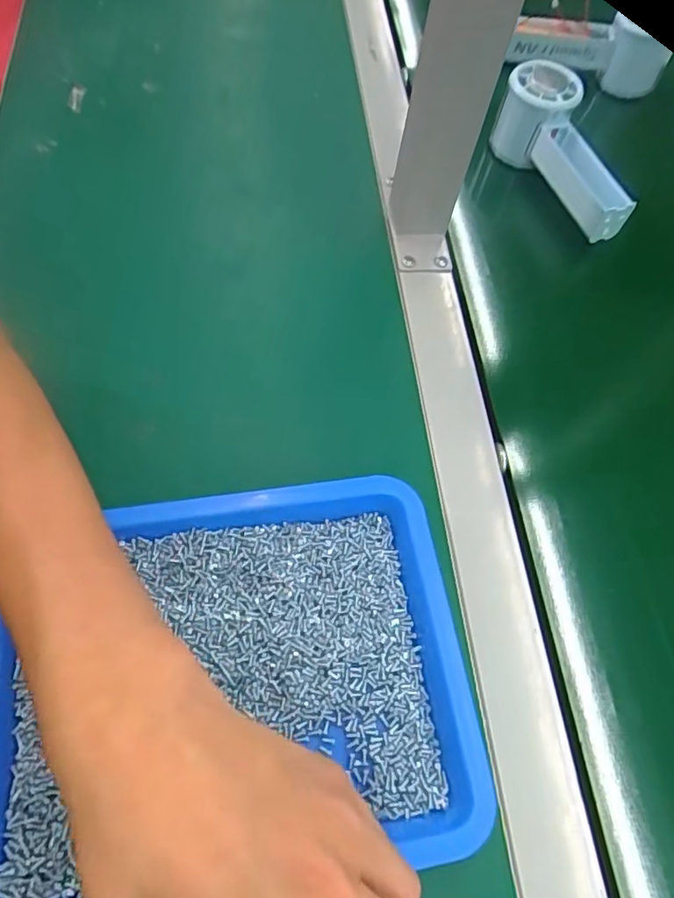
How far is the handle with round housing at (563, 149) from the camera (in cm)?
42.7
